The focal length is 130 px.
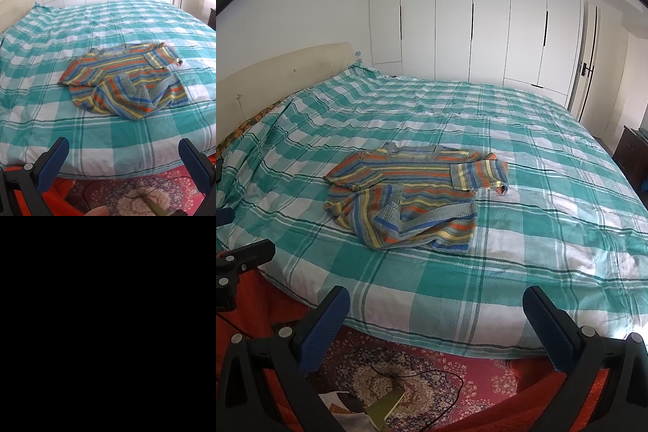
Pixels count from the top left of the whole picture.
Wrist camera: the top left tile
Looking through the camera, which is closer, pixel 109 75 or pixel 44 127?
pixel 44 127

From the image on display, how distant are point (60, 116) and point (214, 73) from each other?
63.0 cm

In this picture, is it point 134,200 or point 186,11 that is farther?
point 186,11

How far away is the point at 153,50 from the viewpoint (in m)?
0.52

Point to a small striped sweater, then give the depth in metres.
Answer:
(125,80), 0.437 metres

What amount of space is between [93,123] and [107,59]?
1.004ft

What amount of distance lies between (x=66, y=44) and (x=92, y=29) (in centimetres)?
22.5

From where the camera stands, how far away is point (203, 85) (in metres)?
0.38

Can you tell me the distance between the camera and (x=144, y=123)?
0.34 metres

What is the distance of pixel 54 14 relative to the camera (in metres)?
1.16

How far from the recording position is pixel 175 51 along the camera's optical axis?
19.81 inches

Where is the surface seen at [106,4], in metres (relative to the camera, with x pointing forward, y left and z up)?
(1.158, 0.062, 1.175)

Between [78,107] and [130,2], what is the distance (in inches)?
57.20

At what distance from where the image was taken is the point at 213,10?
1056 millimetres

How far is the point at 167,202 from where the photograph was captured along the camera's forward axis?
0.54 metres

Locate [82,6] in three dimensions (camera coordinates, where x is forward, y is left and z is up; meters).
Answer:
(1.252, 0.366, 1.248)

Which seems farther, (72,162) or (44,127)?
(44,127)

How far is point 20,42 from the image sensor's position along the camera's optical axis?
0.66 m

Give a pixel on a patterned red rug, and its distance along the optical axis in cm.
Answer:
(136,200), 58.0 cm
